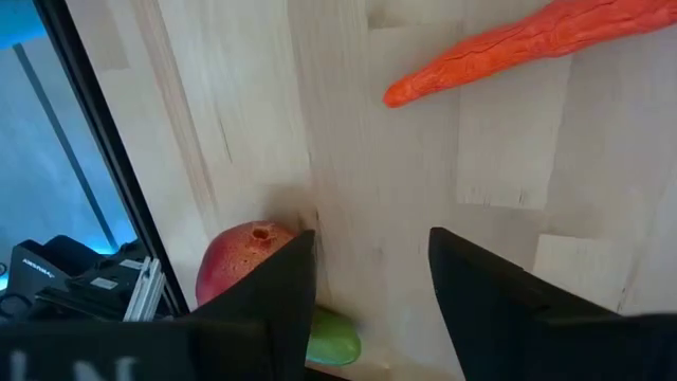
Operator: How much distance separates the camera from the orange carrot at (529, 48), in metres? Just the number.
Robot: 0.14
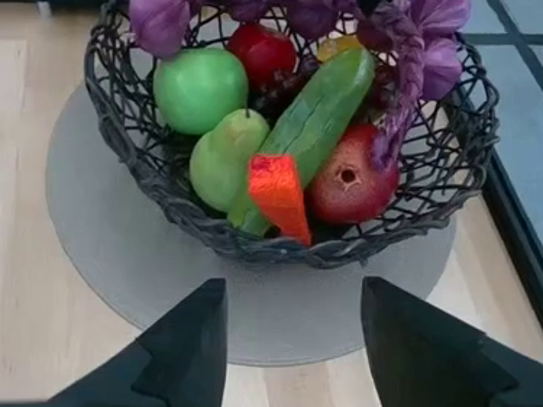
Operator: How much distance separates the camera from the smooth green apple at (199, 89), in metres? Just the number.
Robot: 0.36
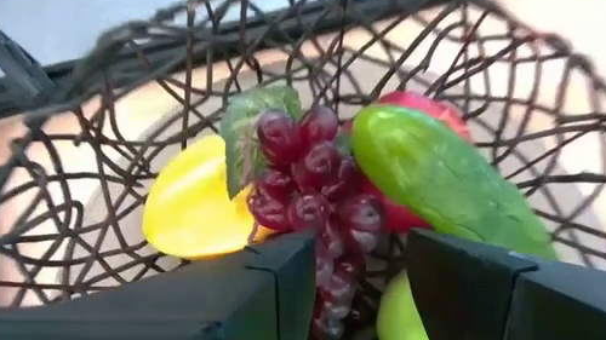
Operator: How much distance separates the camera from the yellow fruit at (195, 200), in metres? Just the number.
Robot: 0.20
